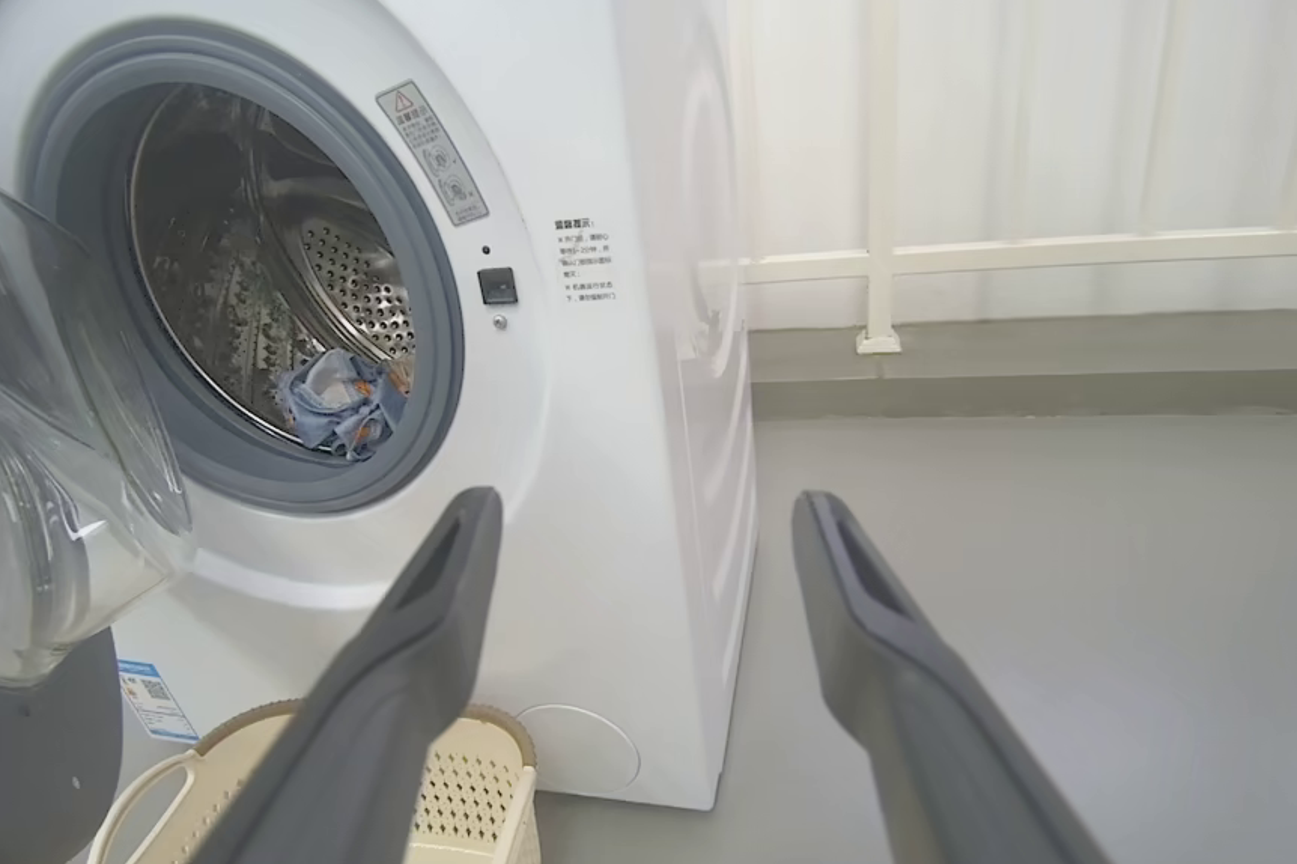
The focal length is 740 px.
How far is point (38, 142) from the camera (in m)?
0.488
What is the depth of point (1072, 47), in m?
1.126
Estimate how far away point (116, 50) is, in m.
0.442
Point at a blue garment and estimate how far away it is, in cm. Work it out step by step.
Location: (342, 401)
Edge pixels: (296, 431), (391, 381)
Span in the image = sqrt((391 - 296)^2 + (431 - 381)^2) = 107 px
Physical span: about 8.9 cm
Distance = focal length * physical span / span in the image = 740 * 8.9 / 107 = 61.6 cm
